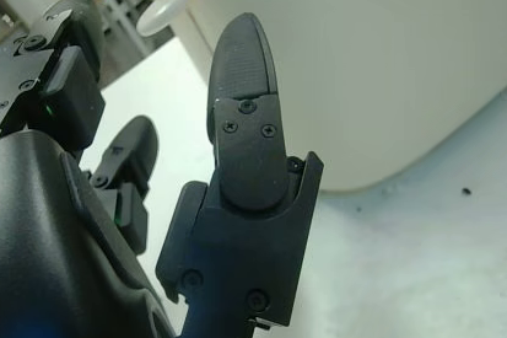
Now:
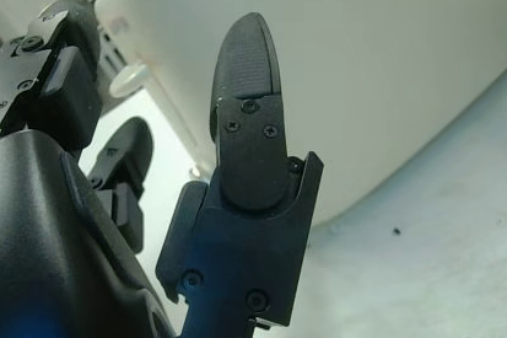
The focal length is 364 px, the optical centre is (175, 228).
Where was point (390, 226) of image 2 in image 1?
[459, 186]
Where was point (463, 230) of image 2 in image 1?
out of view
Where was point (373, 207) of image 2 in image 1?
[435, 165]
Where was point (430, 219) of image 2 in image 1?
[505, 177]
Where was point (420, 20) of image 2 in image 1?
out of view
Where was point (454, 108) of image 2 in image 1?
out of view
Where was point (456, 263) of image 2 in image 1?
out of view
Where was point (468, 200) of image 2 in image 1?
out of view
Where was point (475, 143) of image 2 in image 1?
out of view
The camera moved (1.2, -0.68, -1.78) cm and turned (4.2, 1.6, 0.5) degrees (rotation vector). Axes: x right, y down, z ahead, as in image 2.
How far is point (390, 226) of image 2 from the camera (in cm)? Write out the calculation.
Match in image 1: (459, 186)
Lens distortion: small
Without the rotation = (459, 186) rotated by (-4.2, -1.6, -0.5) degrees = (441, 211)
Disparity in x = 441 - 390 = 51 px
Pixels from centre = 441 - 175 = 266 px
Depth = (focal length × move right - pixels from centre × move ahead) / disparity = (364 × 1.2 - 266 × (-1.78)) / 51 = (436.8 - (-473.48)) / 51 = 910.28 / 51 = 17.8 cm
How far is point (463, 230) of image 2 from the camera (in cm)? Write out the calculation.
Match in image 1: out of view, so can't triangulate
Estimated depth ≈ 16.1 cm
